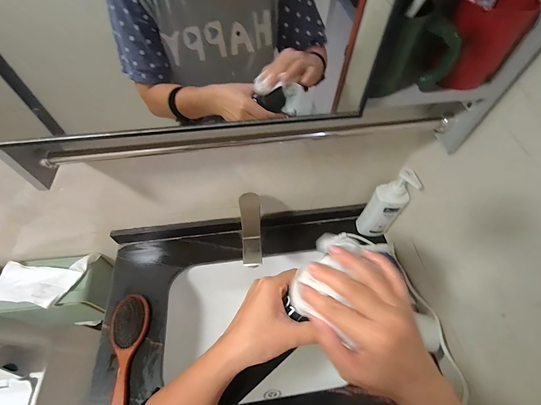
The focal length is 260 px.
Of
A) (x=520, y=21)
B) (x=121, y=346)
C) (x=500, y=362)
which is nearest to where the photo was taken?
(x=520, y=21)

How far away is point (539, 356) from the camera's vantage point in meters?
0.364

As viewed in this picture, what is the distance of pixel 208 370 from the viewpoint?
0.867ft

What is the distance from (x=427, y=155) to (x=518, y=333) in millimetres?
328

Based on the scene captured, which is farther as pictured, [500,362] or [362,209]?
[362,209]

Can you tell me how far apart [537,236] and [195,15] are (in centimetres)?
71.4

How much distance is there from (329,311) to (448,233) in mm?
398

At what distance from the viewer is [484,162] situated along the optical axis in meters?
0.415

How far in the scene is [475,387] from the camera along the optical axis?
1.497ft

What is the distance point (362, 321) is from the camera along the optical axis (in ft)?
0.778

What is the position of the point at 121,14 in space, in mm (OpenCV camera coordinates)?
(-295, -373, 522)

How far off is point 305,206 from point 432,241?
0.301 m

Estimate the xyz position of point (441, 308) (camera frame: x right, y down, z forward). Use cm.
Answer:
(34.6, 21.4, 53.4)

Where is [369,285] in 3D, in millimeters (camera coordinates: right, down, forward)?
(93, 78, 248)

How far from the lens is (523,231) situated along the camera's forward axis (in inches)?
14.54

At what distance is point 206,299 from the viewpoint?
0.642 meters

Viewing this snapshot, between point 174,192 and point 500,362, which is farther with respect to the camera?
point 174,192

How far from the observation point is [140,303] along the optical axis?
58.8 cm

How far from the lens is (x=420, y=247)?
1.958 ft

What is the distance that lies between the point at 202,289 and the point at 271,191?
0.297 meters

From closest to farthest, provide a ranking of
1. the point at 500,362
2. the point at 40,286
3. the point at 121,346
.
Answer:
1. the point at 500,362
2. the point at 121,346
3. the point at 40,286

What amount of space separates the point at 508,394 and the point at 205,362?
18.69 inches

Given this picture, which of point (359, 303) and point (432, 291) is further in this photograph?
point (432, 291)
